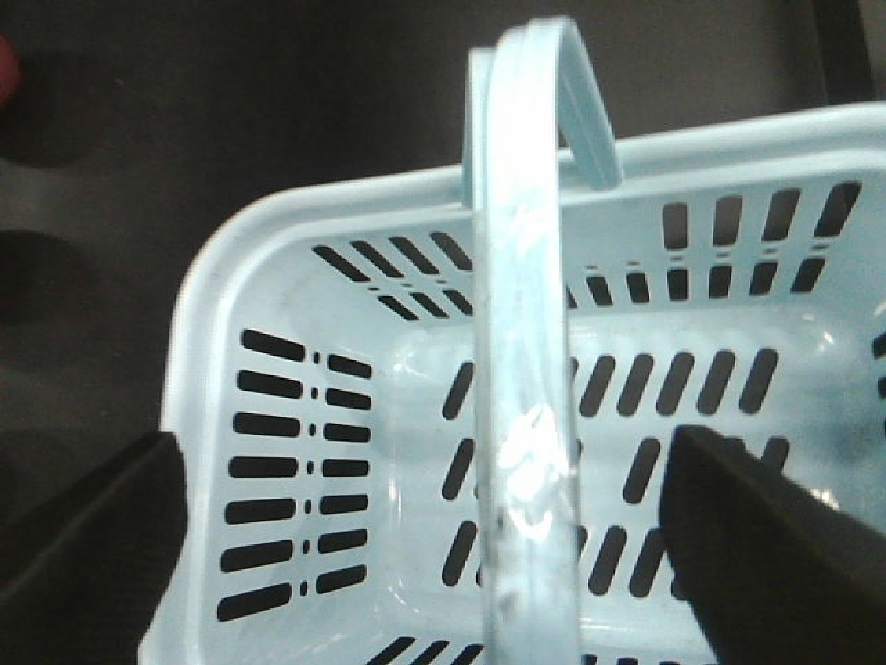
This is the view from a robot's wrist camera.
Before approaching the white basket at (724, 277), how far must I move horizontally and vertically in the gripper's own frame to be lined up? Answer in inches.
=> Right by 5.1 in, down by 1.0 in
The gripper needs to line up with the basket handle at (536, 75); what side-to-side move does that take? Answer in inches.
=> Right by 0.7 in
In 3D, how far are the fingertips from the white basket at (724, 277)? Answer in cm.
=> 21.8 cm
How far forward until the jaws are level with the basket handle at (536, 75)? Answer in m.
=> 0.023 m
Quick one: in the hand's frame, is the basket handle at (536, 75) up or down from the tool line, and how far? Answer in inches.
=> Up by 2.6 in
